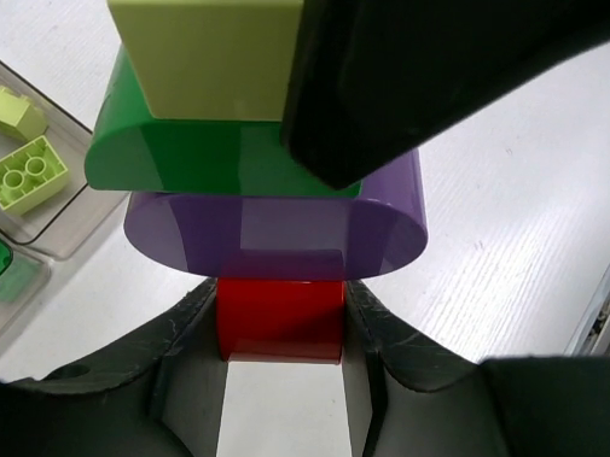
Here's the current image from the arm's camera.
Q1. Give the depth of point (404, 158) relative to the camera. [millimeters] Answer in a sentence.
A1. Point (404, 158) has a depth from the camera of 93 mm.

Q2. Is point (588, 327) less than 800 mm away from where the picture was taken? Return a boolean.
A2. true

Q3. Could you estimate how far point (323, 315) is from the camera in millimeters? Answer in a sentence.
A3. The z-distance from the camera to point (323, 315) is 119 mm.

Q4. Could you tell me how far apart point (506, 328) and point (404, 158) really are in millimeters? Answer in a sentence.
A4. The real-world distance between point (506, 328) and point (404, 158) is approximately 302 mm.

